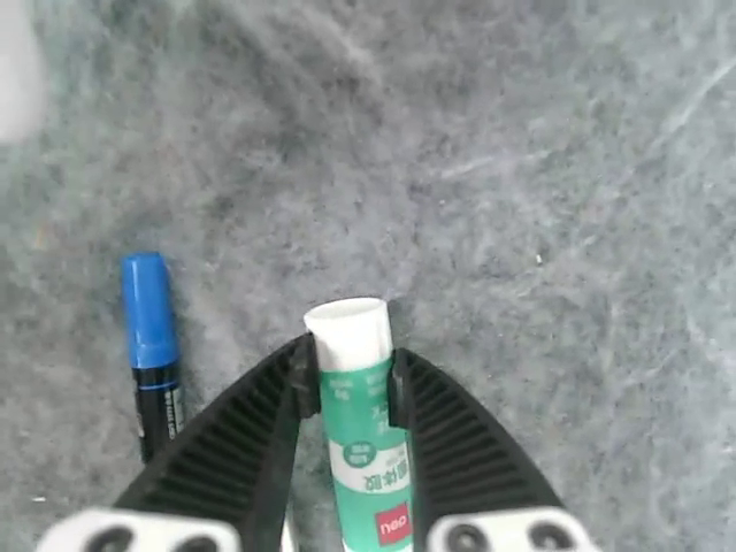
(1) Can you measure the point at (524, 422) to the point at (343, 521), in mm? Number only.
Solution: 56
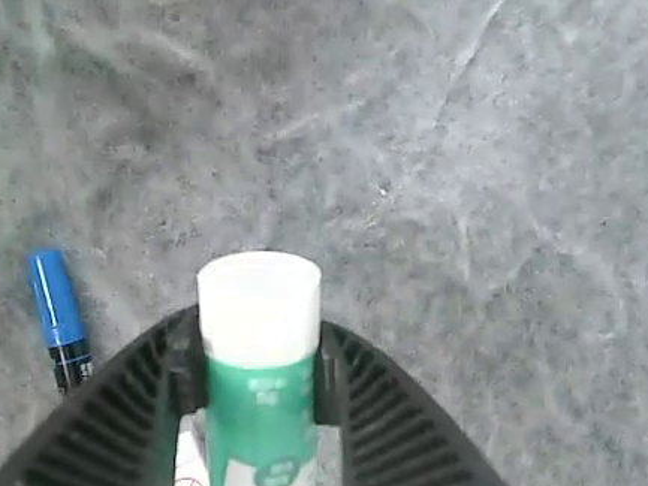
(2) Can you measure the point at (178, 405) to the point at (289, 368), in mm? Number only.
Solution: 20
